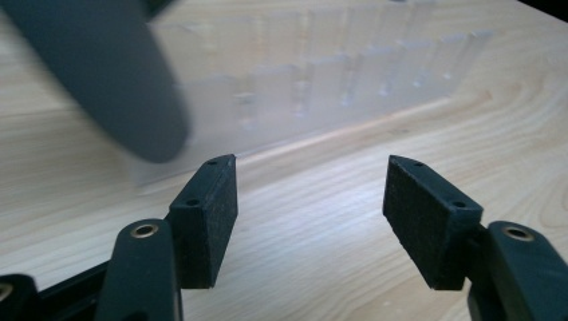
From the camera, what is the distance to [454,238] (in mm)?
72

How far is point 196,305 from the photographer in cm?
17.9

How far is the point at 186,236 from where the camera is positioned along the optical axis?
72 millimetres

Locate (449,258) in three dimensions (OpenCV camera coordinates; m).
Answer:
(0.042, 0.025, 0.073)

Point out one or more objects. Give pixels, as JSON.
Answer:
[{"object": "clear plastic rack", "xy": [335, 86]}]

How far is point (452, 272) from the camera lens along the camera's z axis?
74mm

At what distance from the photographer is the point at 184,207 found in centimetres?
6.9

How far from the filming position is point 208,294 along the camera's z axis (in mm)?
185

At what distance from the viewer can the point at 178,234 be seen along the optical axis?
0.07 meters

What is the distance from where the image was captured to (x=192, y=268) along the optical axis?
7.4cm

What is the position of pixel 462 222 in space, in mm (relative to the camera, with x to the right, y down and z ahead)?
(43, 15, 70)
